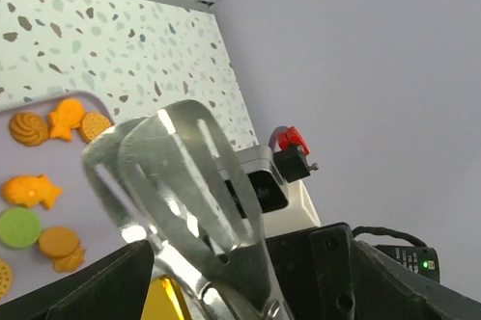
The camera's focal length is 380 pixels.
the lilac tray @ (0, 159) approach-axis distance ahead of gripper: 214 millimetres
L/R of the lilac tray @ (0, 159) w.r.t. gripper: left
